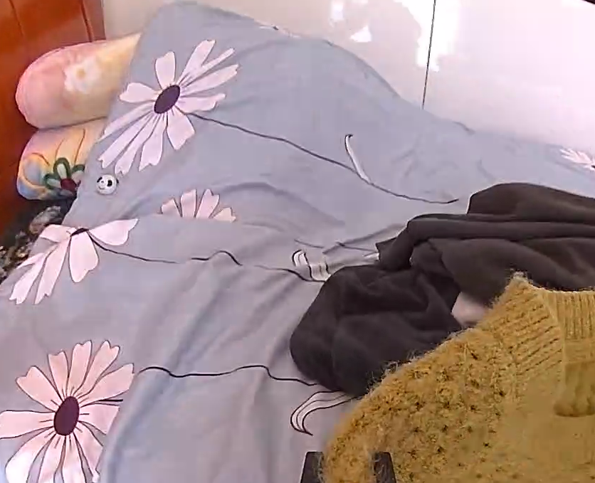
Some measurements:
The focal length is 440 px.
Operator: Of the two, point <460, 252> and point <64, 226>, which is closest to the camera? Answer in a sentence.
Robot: I'd say point <460, 252>.
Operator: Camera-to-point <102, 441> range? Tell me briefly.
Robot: Approximately 27.0 cm.
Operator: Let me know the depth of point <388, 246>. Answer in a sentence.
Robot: The camera is 49.6 cm from point <388, 246>.
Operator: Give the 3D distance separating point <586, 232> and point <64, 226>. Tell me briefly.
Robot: About 60.6 cm.
